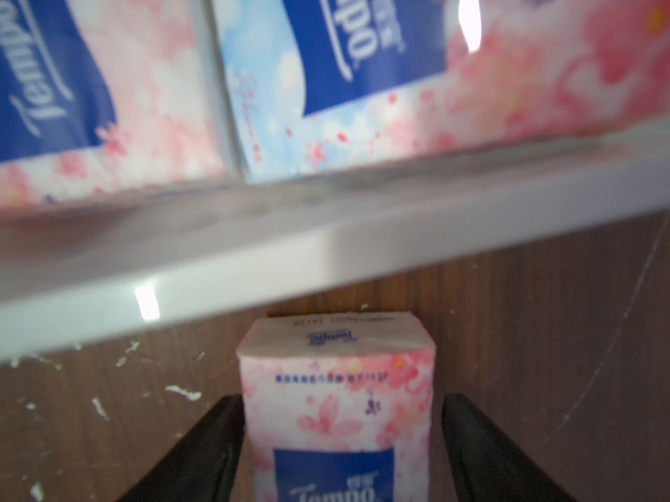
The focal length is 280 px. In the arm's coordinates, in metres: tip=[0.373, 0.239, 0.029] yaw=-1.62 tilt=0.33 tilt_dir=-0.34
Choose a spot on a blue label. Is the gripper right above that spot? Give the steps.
Blue label: at (334, 473)
Going straight down, the gripper lands at: (340, 415)
Offset right in the picture ≈ -0.004 m
Offset up in the picture ≈ -0.001 m
Picture right, in the arm's axes = (cos(yaw), sin(yaw)) = (cos(-1.62), sin(-1.62)) = (-0.049, -0.999)
Picture up, in the arm's axes = (-sin(yaw), cos(yaw)) = (0.999, -0.049)
Move = offset right × picture right + offset up × picture up = -0.004 × (-0.049, -0.999) + (-0.001) × (0.999, -0.049) = (-0.001, 0.004) m
Target = tip + move = (0.373, 0.239) + (-0.001, 0.004) = (0.372, 0.243) m
Distance to move = √((-0.001)² + 0.004²) = 0.004 m
Lined up (within 0.02 m)? 0.004 < 0.02, so yes
